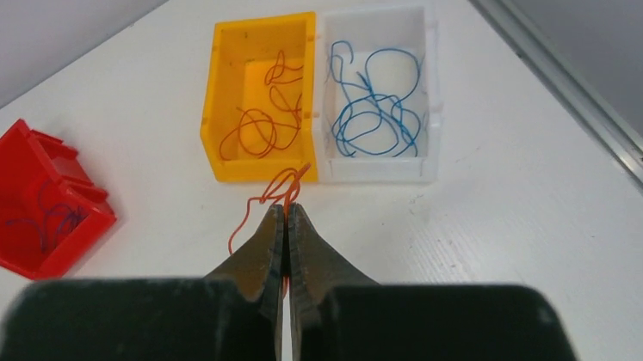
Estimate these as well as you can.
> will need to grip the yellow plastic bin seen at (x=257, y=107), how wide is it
0.118 meters
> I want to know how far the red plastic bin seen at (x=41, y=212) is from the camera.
0.517 meters
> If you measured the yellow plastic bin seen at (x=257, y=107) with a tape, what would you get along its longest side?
0.183 meters
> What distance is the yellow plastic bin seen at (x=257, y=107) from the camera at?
0.473 meters
